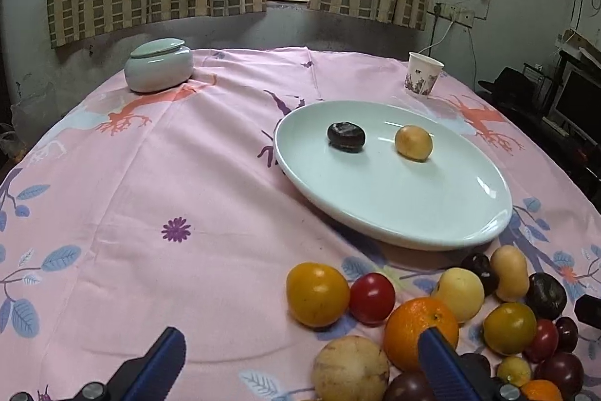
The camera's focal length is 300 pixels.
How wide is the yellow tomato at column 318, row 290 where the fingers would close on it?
About 37 millimeters across.
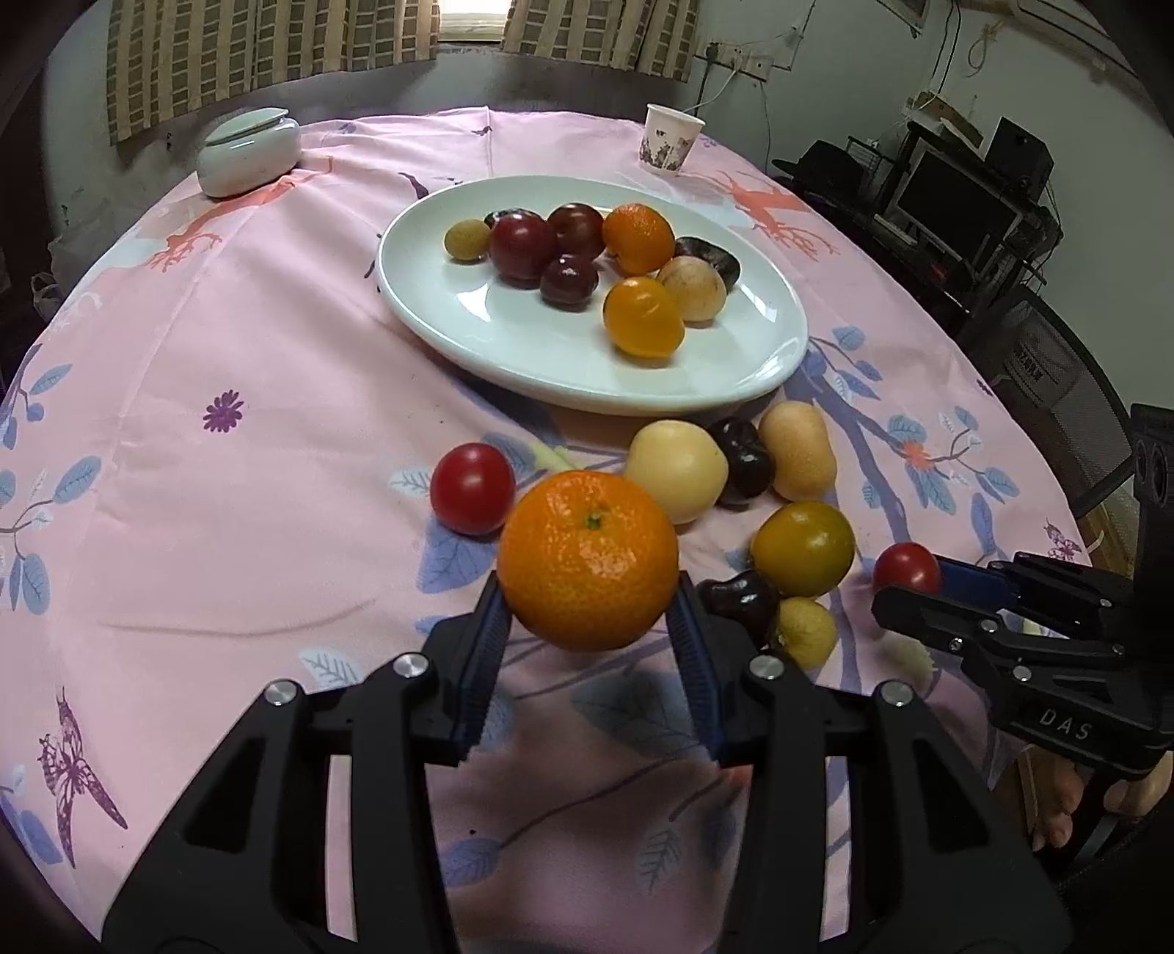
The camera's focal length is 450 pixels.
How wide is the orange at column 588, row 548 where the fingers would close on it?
About 43 millimeters across.
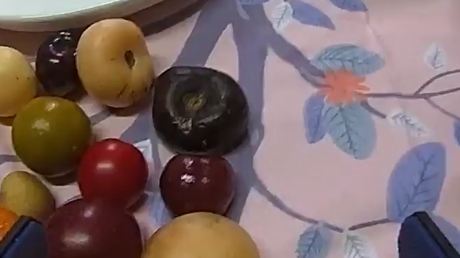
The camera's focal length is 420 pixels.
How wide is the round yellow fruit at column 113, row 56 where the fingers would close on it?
About 38 millimeters across.
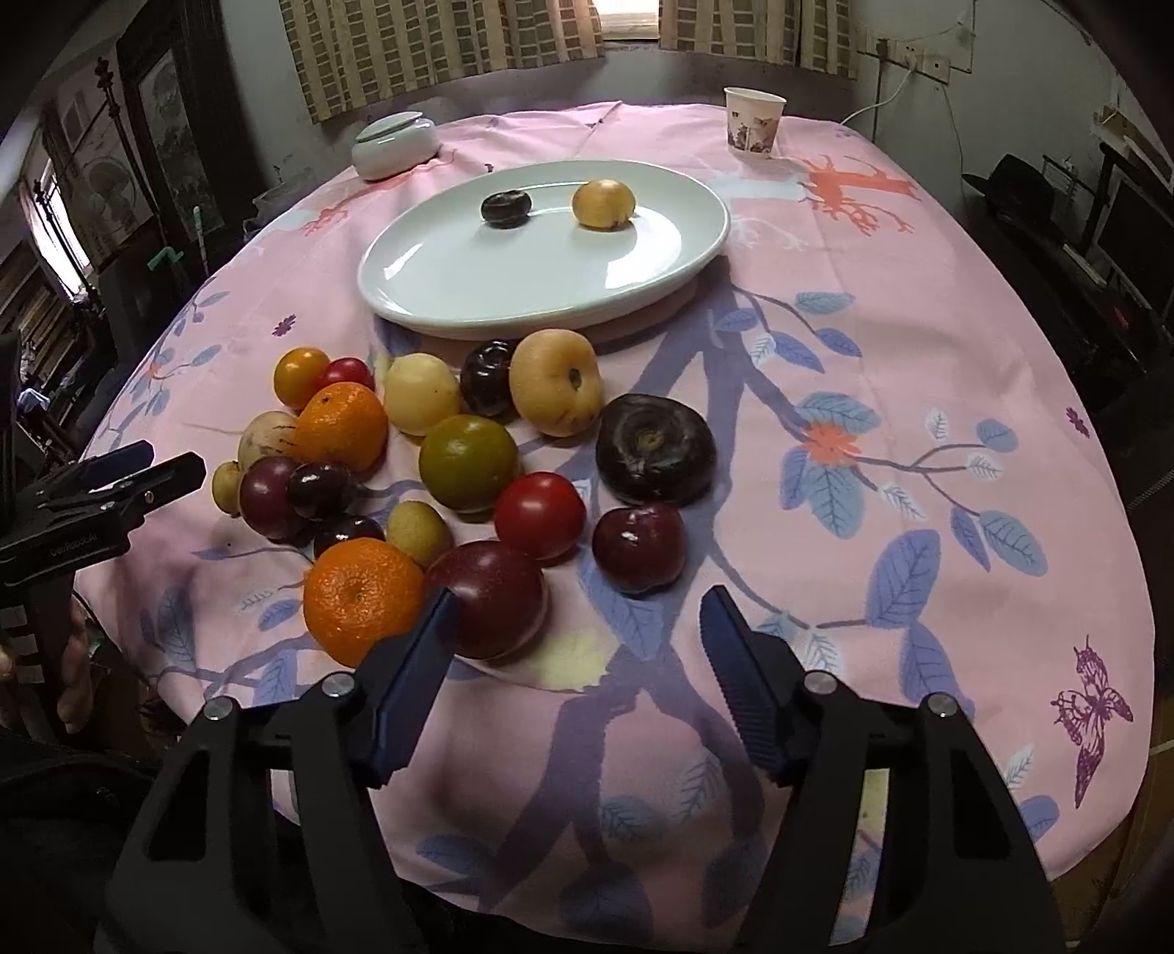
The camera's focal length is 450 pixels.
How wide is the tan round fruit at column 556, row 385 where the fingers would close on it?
About 39 millimeters across.
